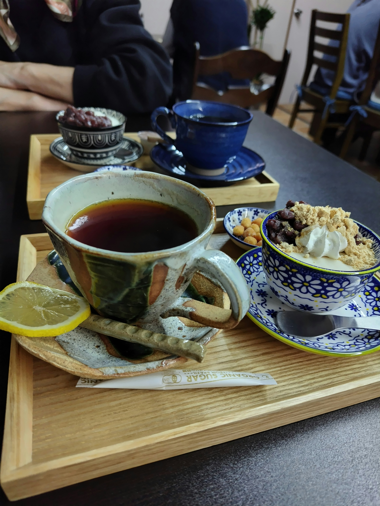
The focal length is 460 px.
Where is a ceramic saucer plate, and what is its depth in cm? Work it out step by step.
Position in the image: (112, 350)
Edges: (14, 336), (218, 330)
Size in the image = sqrt((218 - 14)^2 + (336 - 330)^2) = 204 px
True size ≈ 12.5 cm
Distance from the camera = focal length * true size / size in the image = 460 * 12.5 / 204 = 28.2 cm
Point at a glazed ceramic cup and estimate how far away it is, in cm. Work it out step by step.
Position in the image: (139, 270)
Edges: (43, 207), (249, 296)
Size in the image = sqrt((249 - 43)^2 + (296 - 207)^2) = 224 px
True size ≈ 13.0 cm
Distance from the camera = focal length * true size / size in the image = 460 * 13.0 / 224 = 26.7 cm
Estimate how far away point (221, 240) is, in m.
0.437
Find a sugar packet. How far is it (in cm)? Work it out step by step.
Position in the image: (181, 379)
Edges: (76, 384), (272, 378)
Size in the image = sqrt((272 - 76)^2 + (384 - 378)^2) = 196 px
True size ≈ 11.9 cm
Distance from the camera = focal length * true size / size in the image = 460 * 11.9 / 196 = 27.9 cm
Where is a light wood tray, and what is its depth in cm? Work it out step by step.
Position in the image: (61, 172)
Edges: (28, 170), (277, 190)
Size in the image = sqrt((277 - 28)^2 + (190 - 170)^2) = 250 px
True size ≈ 28.3 cm
Distance from the camera = focal length * true size / size in the image = 460 * 28.3 / 250 = 52.1 cm
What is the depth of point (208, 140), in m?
0.475
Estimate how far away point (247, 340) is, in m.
0.321
